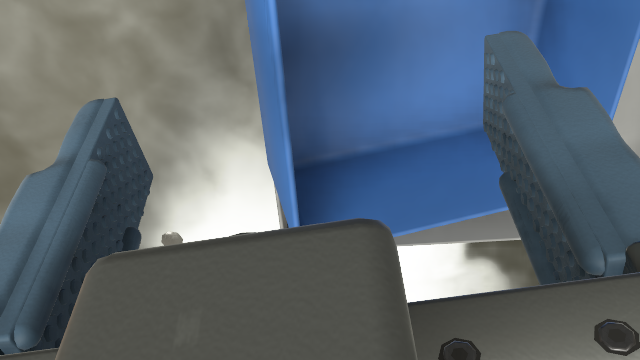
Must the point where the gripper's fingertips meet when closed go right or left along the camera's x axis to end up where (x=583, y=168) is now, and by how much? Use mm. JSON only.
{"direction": "right", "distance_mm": 50}

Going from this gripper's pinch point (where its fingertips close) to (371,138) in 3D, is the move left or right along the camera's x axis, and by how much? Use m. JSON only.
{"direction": "right", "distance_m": 0.041}

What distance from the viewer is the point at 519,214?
0.128 m

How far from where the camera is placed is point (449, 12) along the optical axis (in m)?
0.371

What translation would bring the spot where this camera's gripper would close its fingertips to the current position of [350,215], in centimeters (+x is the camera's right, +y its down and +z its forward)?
(2.3, 4.1, 21.4)

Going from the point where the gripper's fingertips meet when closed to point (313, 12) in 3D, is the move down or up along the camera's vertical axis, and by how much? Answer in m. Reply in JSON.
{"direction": "up", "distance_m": 0.081}

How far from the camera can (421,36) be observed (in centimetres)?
37.6

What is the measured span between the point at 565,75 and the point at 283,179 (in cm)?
19.9

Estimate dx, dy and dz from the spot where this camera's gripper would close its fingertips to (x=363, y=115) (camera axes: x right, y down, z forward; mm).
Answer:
(34, -26, 246)

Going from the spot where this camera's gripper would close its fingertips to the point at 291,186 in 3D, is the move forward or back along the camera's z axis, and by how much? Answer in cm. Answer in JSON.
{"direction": "forward", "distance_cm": 15.4}

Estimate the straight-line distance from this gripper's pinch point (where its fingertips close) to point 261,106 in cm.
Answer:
20.9

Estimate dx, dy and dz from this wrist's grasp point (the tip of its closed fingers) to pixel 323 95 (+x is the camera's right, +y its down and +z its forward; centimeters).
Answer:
(0.6, -3.7, 22.7)

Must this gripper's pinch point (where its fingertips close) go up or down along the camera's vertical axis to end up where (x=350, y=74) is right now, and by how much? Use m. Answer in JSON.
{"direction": "up", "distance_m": 0.050}

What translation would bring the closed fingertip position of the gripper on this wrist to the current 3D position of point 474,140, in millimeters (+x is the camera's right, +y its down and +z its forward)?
(117, -10, 268)

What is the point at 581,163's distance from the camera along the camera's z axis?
0.102 m

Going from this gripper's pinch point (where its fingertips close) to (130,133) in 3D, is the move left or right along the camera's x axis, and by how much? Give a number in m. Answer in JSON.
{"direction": "left", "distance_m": 0.047}

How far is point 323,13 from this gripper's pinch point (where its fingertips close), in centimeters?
20.7

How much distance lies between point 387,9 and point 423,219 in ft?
0.434

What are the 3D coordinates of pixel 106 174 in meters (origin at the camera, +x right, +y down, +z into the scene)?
(-0.051, -0.001, 0.139)

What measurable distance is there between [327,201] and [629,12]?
0.205 metres
